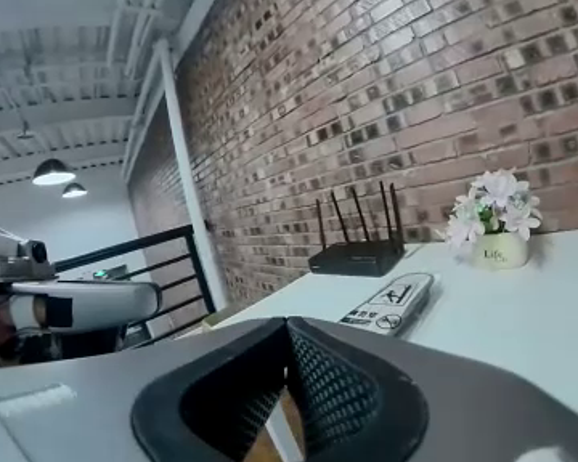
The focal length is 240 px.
Query: What distance is the surface at (x=73, y=236) from the camera at? A rough figure will do.
Result: 354 cm.
Query: What distance is the surface at (x=382, y=247) from the camera at? A rough figure will do.
Result: 67 cm.
Query: What distance is the surface at (x=365, y=2) from the camera at? A rough figure will do.
Result: 58 cm.
Query: What distance is the surface at (x=442, y=223) from the camera at? A rough figure will do.
Result: 67 cm.
Query: What distance is the surface at (x=206, y=29) from the camera at? A rough figure will do.
Result: 126 cm.
